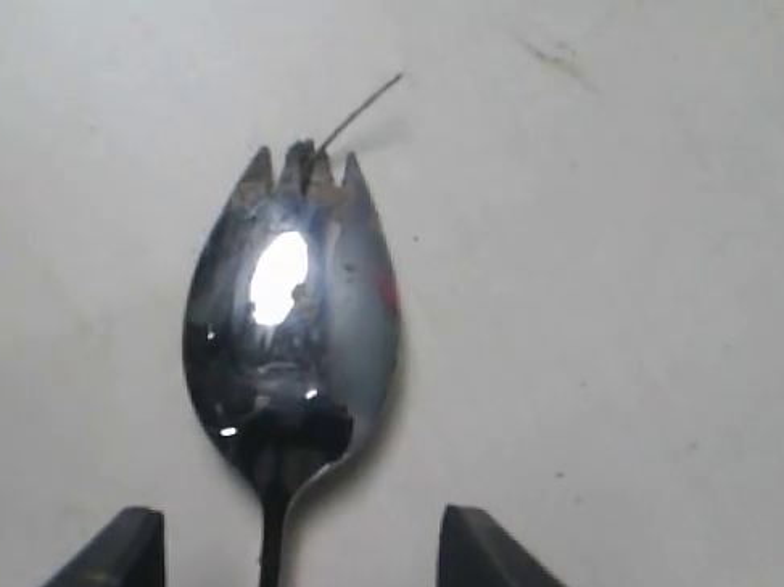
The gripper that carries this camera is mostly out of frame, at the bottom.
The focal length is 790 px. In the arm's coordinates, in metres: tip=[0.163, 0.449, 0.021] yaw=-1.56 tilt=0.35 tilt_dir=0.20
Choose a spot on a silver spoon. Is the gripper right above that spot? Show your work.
Silver spoon: at (285, 344)
Going straight down, the gripper lands at: (312, 517)
Offset right in the image: about -0.005 m
Offset up in the image: about 0.033 m
Image right, in the arm's axes = (cos(yaw), sin(yaw)) = (cos(-1.56), sin(-1.56)) = (0.011, -1.000)
Image up, in the arm's axes = (-sin(yaw), cos(yaw)) = (1.000, 0.011)
Move = offset right * image right + offset up * image up = -0.005 * (0.011, -1.000) + 0.033 * (1.000, 0.011) = (0.033, 0.005) m
New position = tip + move = (0.163, 0.449) + (0.033, 0.005) = (0.196, 0.454) m
Distance to move = sqrt(0.033^2 + 0.005^2) = 0.033 m
Lined up (within 0.02 m)? 0.033 >= 0.02, so no
